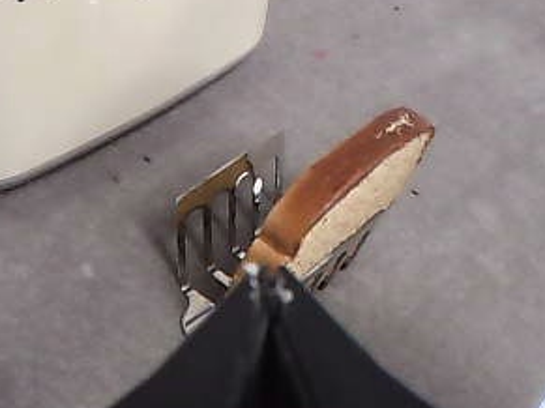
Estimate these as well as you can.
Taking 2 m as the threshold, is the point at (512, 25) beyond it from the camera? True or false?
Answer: false
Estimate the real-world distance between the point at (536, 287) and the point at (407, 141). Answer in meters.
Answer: Roughly 0.183 m in a straight line.
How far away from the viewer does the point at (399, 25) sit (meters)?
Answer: The depth is 0.635 m.
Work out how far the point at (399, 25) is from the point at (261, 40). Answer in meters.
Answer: Roughly 0.112 m.
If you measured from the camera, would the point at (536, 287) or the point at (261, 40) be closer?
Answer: The point at (536, 287) is the nearer one.
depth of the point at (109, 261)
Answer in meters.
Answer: 0.464 m, roughly.
